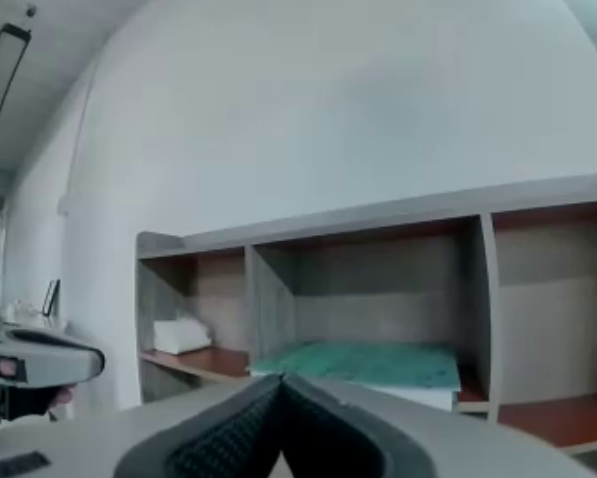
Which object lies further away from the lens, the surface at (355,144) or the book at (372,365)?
the surface at (355,144)
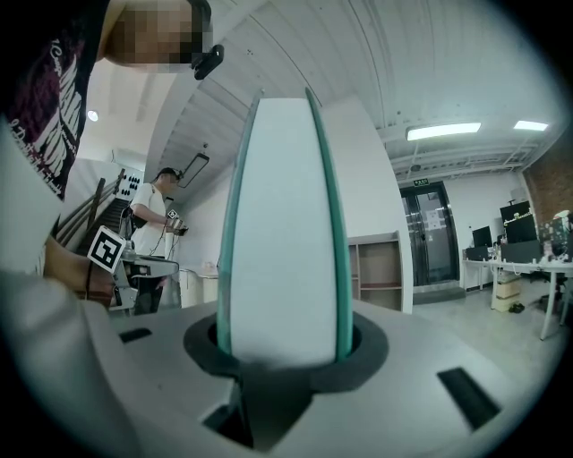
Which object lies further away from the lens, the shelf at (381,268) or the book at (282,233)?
the shelf
